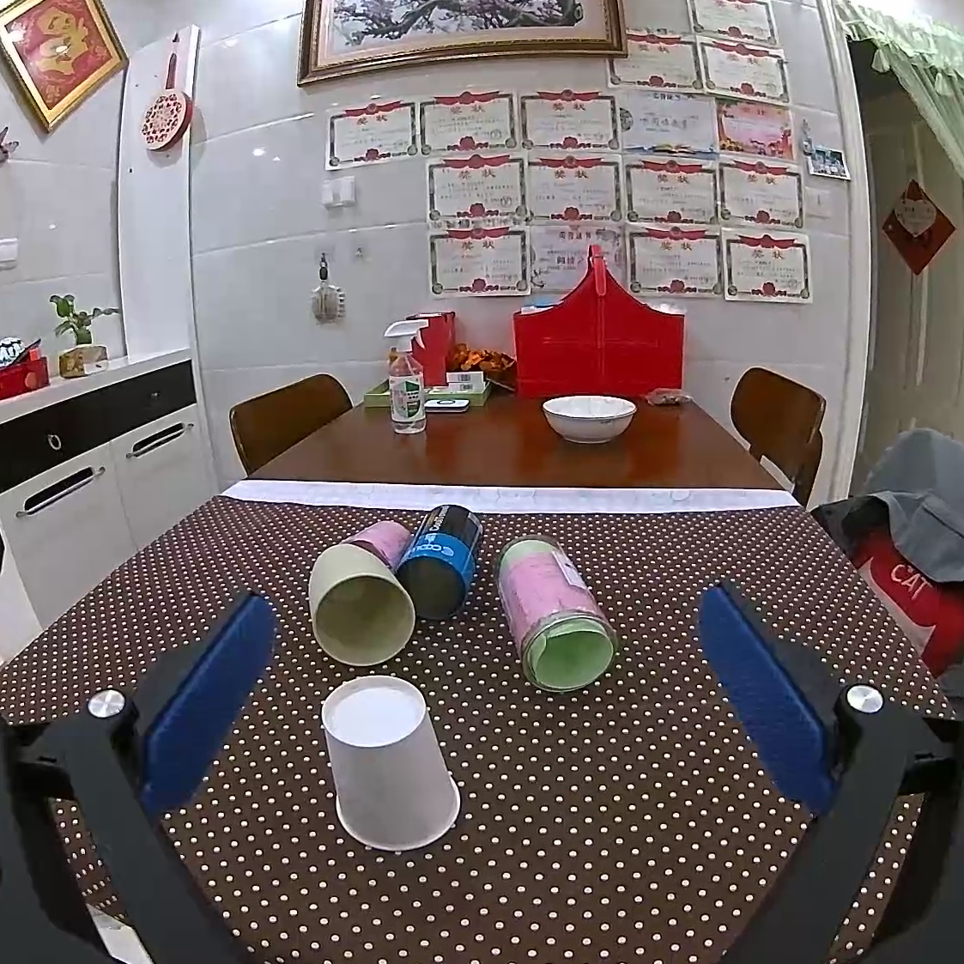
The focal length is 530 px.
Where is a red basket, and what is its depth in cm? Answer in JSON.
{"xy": [599, 346], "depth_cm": 123.2}
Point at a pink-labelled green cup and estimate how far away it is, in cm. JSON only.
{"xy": [556, 616], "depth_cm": 34.4}
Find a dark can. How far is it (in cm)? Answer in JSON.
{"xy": [442, 565], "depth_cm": 43.3}
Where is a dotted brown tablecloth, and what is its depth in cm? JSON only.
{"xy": [655, 814], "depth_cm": 23.9}
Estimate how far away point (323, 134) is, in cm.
133.9
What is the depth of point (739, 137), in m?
1.19
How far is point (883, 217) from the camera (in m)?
1.79
